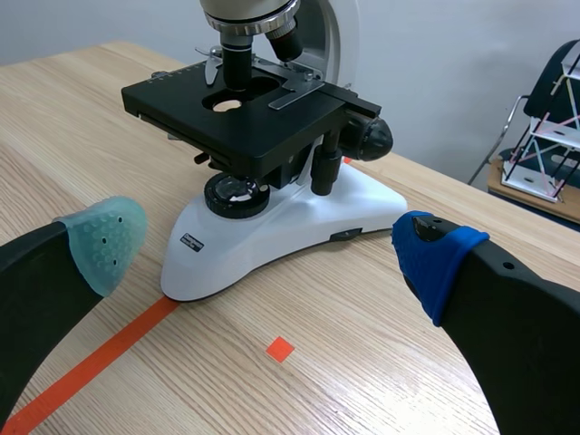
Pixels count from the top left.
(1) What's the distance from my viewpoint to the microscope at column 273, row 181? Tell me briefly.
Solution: Maybe 14.6 inches.
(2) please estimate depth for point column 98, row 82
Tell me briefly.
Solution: Approximately 26.8 inches.
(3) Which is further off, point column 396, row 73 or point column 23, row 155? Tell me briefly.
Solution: I'd go with point column 396, row 73.
